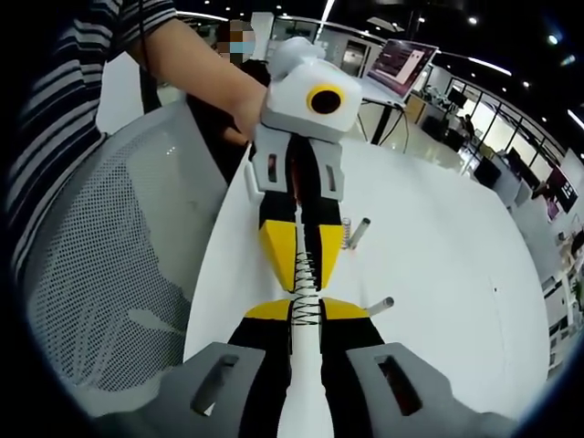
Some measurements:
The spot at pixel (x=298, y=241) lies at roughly 272 mm from the camera.
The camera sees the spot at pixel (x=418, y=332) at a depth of 194 mm.
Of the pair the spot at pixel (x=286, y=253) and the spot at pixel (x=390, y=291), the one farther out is the spot at pixel (x=390, y=291).
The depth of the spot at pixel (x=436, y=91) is 3314 mm.
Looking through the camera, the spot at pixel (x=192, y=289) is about 215 mm away.
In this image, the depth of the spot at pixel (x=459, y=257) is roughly 298 mm.
